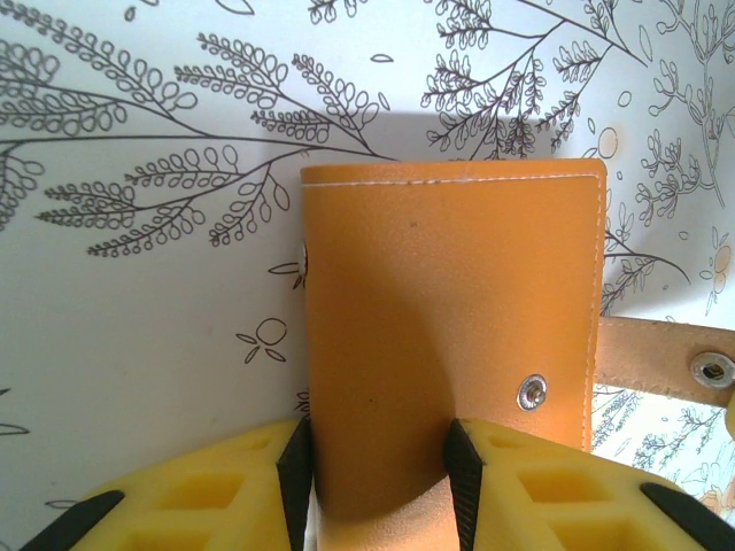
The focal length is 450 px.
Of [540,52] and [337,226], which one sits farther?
[540,52]

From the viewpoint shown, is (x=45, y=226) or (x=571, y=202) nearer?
(x=45, y=226)

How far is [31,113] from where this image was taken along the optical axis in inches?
2.47

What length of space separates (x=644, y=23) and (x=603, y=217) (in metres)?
0.067

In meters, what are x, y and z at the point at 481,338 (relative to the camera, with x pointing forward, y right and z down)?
(0.092, 0.023, 0.013)

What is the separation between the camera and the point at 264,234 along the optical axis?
83mm

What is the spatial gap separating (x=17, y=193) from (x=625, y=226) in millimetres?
152

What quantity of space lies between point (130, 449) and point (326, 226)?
52 mm

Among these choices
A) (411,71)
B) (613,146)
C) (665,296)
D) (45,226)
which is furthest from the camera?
(665,296)

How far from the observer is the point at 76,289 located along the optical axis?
6.9 centimetres

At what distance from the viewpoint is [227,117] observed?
0.076 meters

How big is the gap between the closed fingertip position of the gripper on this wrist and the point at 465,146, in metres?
0.068

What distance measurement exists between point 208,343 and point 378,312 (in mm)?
31

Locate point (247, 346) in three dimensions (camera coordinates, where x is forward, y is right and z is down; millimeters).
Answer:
(85, -24, 13)

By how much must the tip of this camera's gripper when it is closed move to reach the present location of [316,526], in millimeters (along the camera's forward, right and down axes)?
(2, -14, 20)

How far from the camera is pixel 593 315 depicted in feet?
0.356

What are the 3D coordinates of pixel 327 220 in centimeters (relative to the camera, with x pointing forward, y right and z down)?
(7.7, -0.7, -0.9)

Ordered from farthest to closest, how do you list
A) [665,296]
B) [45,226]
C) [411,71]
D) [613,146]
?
[665,296], [613,146], [411,71], [45,226]

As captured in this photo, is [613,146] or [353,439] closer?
[353,439]

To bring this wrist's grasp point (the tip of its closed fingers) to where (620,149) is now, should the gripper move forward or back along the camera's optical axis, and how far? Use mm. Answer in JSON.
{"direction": "forward", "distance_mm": 38}

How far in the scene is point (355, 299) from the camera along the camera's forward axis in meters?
0.080

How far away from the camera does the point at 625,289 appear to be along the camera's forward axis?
0.147 m

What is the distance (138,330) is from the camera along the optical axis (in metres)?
0.075

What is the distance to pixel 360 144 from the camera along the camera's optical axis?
8.9 cm

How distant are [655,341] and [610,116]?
65 millimetres

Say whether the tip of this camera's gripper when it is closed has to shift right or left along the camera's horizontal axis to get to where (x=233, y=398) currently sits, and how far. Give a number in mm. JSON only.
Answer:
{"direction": "left", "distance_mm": 28}
